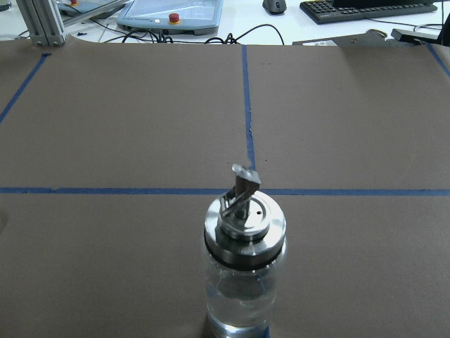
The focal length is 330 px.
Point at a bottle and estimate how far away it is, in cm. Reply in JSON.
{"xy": [244, 235], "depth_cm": 19.0}
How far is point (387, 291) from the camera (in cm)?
34.4
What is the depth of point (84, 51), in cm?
66.5
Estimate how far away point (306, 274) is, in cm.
35.4
